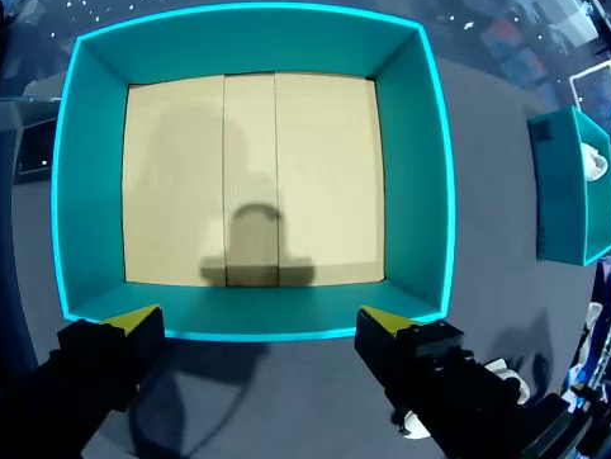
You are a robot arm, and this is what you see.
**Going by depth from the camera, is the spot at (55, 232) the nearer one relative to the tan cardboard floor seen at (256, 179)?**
yes

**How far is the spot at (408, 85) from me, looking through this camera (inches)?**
about 10.0 inches

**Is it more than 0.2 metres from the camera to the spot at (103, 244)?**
yes

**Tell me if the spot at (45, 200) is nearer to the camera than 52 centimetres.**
yes

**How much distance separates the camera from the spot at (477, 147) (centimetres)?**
about 37.9 centimetres

